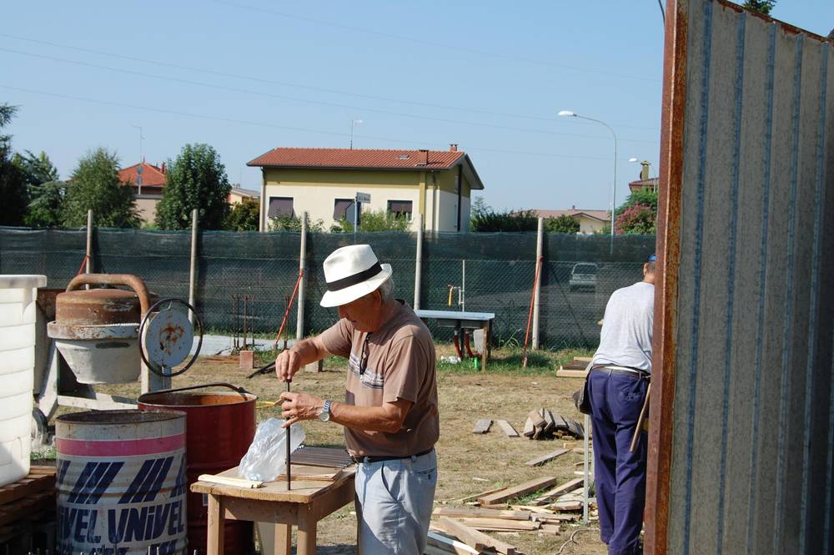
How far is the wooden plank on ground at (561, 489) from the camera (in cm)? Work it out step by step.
Edges: (535, 502), (584, 479)
True size ≈ 44.7 cm
Size in pixels = √((584 − 535)² + (502 − 479)²) = 54 px
Focal length ≈ 880 px
Depth = focal length × true size ÷ size in pixels = 880 × 44.7 ÷ 54 = 728.4 cm
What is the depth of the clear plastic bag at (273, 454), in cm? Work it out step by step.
Edges: (281, 419), (251, 481)
True size ≈ 31.9 cm
Size in pixels = √((281 − 251)² + (481 − 419)²) = 69 px
Depth = focal length × true size ÷ size in pixels = 880 × 31.9 ÷ 69 = 406.8 cm
